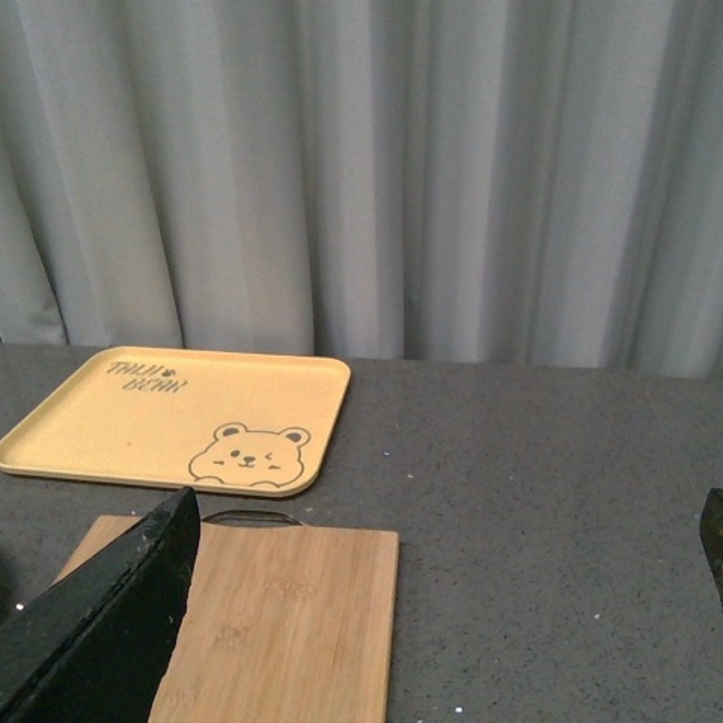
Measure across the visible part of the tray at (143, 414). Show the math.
Actual size ≈ 30.8 cm
Edges: (31, 412), (332, 429)
Apparent size = √((332 − 31)² + (429 − 412)²) = 301 px
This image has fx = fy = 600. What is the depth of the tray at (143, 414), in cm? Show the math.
Depth = focal length × actual size ÷ apparent size = 600 × 30.8 ÷ 301 = 61.4 cm
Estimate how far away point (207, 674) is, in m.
0.358
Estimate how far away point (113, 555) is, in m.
0.080
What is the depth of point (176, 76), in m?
0.582
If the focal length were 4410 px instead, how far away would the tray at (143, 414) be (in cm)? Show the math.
Depth = focal length × actual size ÷ apparent size = 4410 × 30.8 ÷ 301 = 451.3 cm
